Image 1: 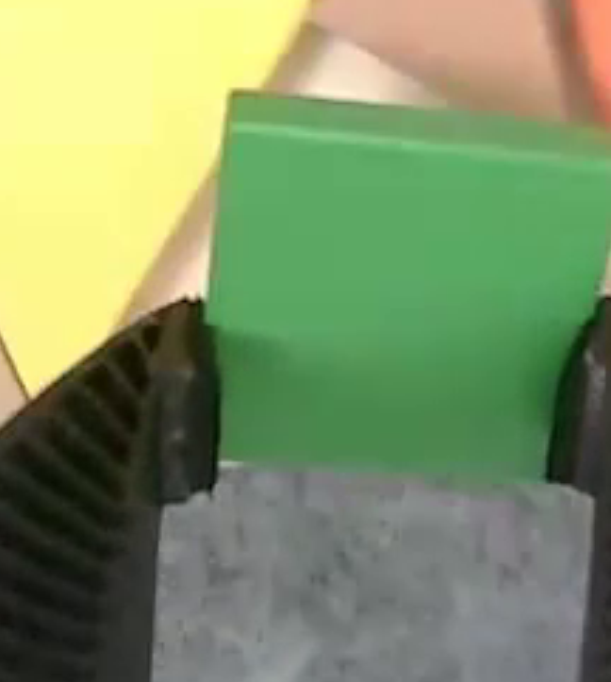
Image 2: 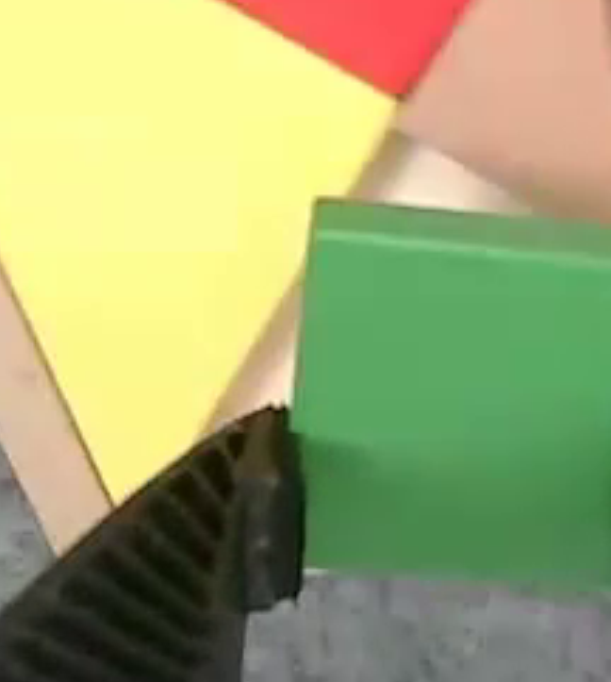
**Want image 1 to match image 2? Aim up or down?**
up

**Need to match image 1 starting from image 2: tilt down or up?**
down

